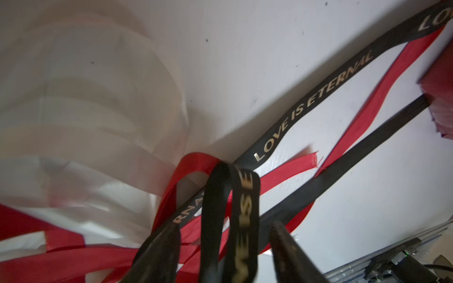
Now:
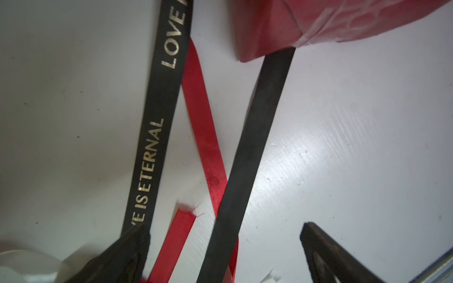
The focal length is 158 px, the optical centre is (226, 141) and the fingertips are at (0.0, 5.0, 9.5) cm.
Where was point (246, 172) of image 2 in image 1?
[351, 159]
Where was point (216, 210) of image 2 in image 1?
[317, 172]
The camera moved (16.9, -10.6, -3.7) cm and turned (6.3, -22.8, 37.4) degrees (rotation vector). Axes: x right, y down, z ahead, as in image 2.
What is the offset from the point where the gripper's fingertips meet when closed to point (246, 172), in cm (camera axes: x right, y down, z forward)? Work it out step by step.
Same point in image 1: (351, 159)
Lens distortion: small
With the camera's turn undone = (351, 159) rotated by (-6.3, 22.8, -37.4) degrees = (482, 37)
Shift in x = 482 - 246 = 236 px
Pixels from centre = 482 - 226 = 256 px
Depth = (focal length × move right - pixels from centre × move ahead) / shift = (158 × 16.9 - 256 × (-3.7)) / 236 = (2670.2 - (-947.2)) / 236 = 3617.4 / 236 = 15.3 cm
Right of the camera ≈ 2.0 cm
Down from the camera ≈ 2.8 cm
Offset = (right, down, depth) - fingertips = (2.0, 2.8, 15.3) - (0.0, 5.0, 9.5) = (2.0, -2.2, 5.8) cm
If I closed now, would that point be between the fingertips? no
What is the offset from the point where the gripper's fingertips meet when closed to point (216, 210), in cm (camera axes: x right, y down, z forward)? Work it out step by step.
Same point in image 1: (317, 172)
Lens distortion: small
With the camera's turn undone = (317, 172) rotated by (-6.3, 22.8, -37.4) degrees = (438, 90)
Shift in x = 438 - 216 = 222 px
Pixels from centre = 438 - 226 = 212 px
Depth = (focal length × move right - pixels from centre × move ahead) / shift = (158 × 16.9 - 212 × (-3.7)) / 222 = (2670.2 - (-784.4)) / 222 = 3454.6 / 222 = 15.6 cm
Right of the camera ≈ -1.0 cm
Down from the camera ≈ 6.3 cm
Offset = (right, down, depth) - fingertips = (-1.0, 6.3, 15.6) - (0.0, 5.0, 9.5) = (-1.0, 1.3, 6.1) cm
If I closed now, would that point be between the fingertips? no
